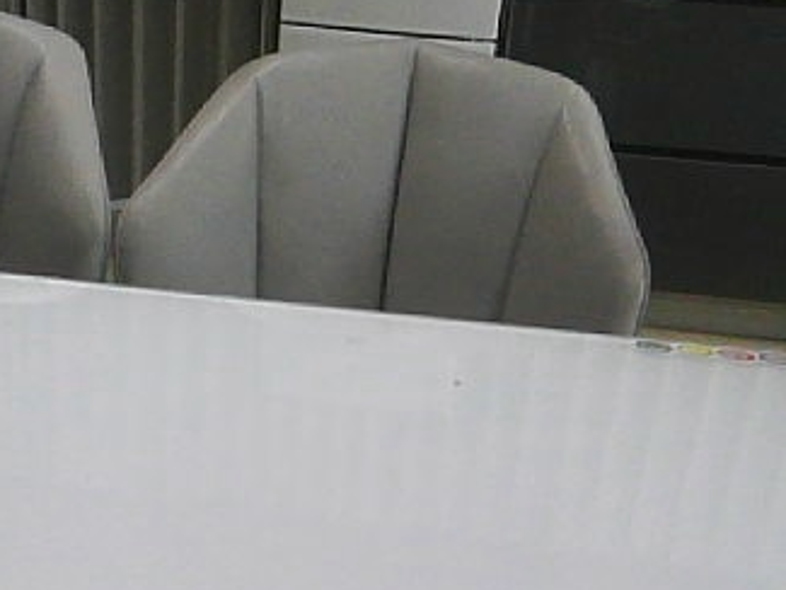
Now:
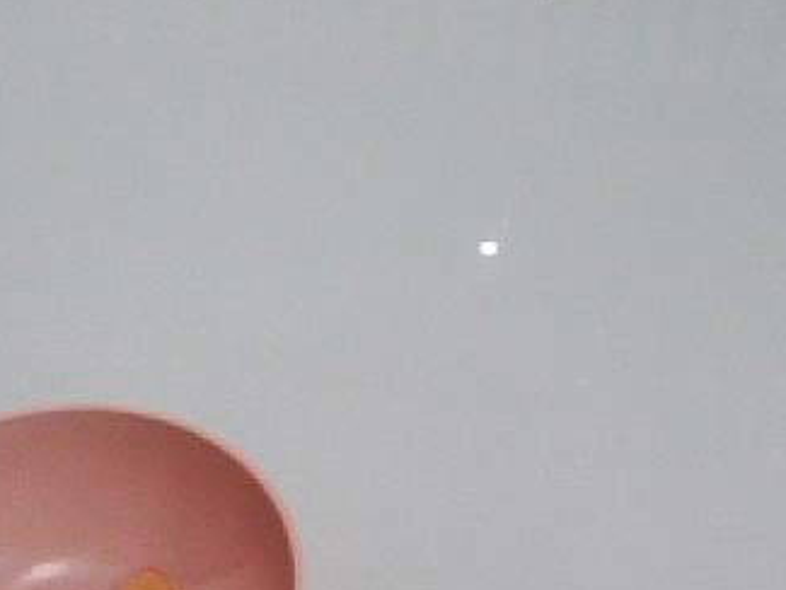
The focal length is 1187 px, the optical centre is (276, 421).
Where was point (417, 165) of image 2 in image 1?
[341, 503]
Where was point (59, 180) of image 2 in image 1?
out of view
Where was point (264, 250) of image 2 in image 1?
[192, 562]
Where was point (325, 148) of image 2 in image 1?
[255, 485]
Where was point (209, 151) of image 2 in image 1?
[144, 482]
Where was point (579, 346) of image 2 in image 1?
out of view
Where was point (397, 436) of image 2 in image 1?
out of view
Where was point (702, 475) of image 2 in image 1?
out of view
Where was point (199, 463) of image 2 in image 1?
out of view
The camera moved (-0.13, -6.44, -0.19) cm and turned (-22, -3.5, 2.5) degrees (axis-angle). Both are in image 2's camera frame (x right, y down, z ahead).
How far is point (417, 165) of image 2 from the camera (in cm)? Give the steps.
Same point in image 1: (341, 503)
Lens distortion: small
With the camera's turn undone = (341, 503) rotated by (22, 3.5, -2.5) degrees = (413, 29)
Parallax in y = 29 − 165 = -136 px
Pixels from centre = 29 − 421 = -392 px
Depth = (focal length × move down − pixels from centre × move ahead) / parallax = (1187 × (-6.44) − (-392) × (-0.19)) / (-136) = (-7644.28 − 74.48) / (-136) = -7718.76 / (-136) = 56.8 cm
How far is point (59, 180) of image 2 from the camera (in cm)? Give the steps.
Same point in image 1: out of view, so can't triangulate
Depth by eye ≈ 55.7 cm
